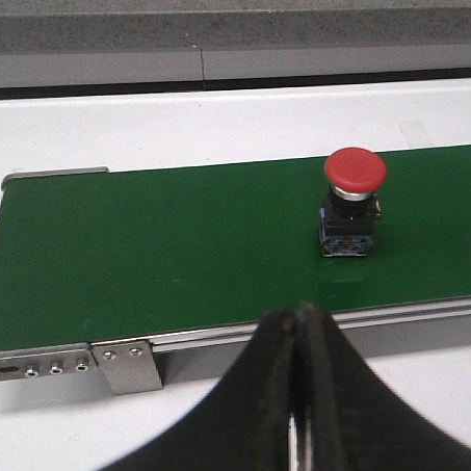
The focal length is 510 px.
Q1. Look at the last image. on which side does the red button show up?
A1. right

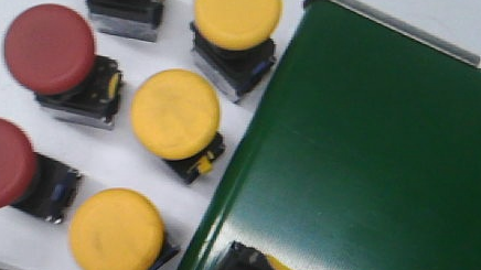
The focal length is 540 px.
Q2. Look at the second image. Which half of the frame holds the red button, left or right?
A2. left

